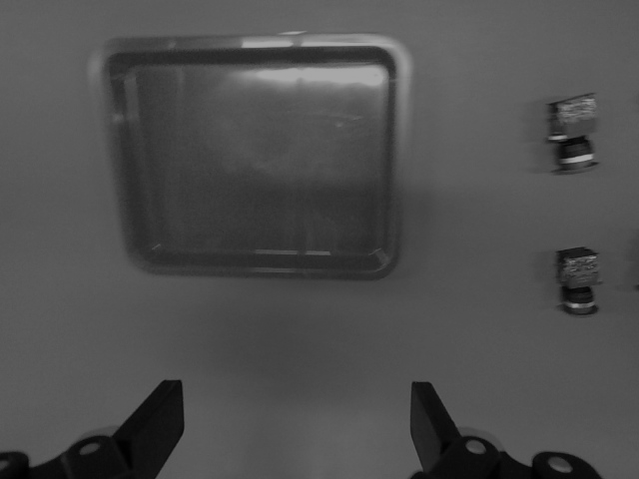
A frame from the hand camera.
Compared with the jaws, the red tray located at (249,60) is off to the left.
